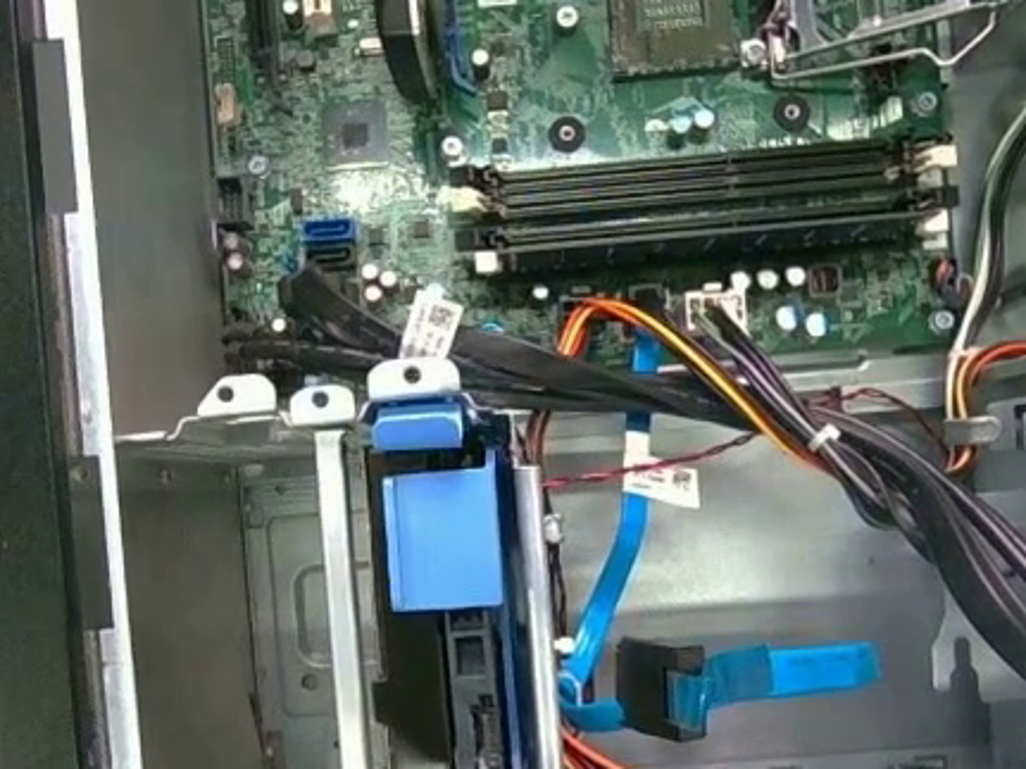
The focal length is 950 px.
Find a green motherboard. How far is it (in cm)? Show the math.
Location: (624, 60)
Opposite edges: (215, 134), (946, 134)
Size in the image = 946 - 215 = 731 px
Physical size ≈ 24.2 cm
Depth = focal length × physical size / size in the image = 950 × 24.2 / 731 = 31.5 cm
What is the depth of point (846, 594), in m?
0.331
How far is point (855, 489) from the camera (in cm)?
25.6
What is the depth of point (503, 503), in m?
0.189
